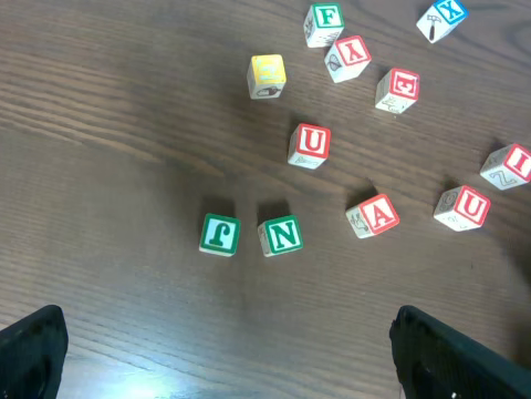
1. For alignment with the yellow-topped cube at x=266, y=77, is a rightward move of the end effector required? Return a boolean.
True
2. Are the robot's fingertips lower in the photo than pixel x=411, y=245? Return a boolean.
True.
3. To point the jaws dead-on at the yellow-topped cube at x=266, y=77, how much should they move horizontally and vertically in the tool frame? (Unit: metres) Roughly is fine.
The gripper should go 0.04 metres right and 0.03 metres up.
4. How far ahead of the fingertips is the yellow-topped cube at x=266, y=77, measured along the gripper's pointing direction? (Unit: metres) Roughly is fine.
0.29 metres from the fingertips.
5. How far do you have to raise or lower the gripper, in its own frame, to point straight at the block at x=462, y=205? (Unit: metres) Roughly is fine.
For the arm to point straight at the block at x=462, y=205, its up/down shift in gripper coordinates is 0.08 metres down.
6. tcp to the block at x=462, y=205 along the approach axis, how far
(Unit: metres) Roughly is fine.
0.23 metres along the approach axis.
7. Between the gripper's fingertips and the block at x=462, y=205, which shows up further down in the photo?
In the photo, the gripper's fingertips appear further down.
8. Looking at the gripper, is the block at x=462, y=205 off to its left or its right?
The answer is right.
